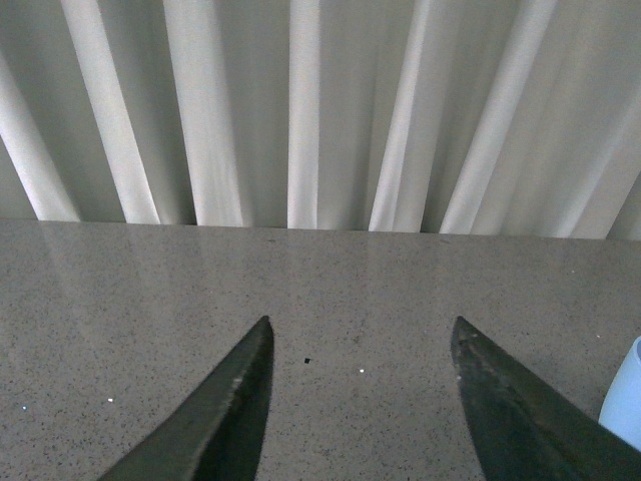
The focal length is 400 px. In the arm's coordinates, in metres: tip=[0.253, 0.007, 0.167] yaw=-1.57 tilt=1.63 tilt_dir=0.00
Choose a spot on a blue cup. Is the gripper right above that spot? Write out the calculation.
Blue cup: at (619, 418)
Going straight down, the gripper lands: below the image
Offset right in the image ≈ 0.252 m
Offset up in the image ≈ 0.153 m
Image right, in the arm's axes = (cos(yaw), sin(yaw)) = (cos(-1.57), sin(-1.57)) = (0.001, -1.000)
Image up, in the arm's axes = (-sin(yaw), cos(yaw)) = (1.000, 0.001)
Move = offset right × image right + offset up × image up = 0.252 × (0.001, -1.000) + 0.153 × (1.000, 0.001) = (0.153, -0.252) m
Goal = tip + move = (0.253, 0.007) + (0.153, -0.252) = (0.406, -0.245) m
Distance to move = √(0.153² + (-0.252)²) = 0.295 m
Lined up (within 0.02 m)? 0.295 ≥ 0.02, so no
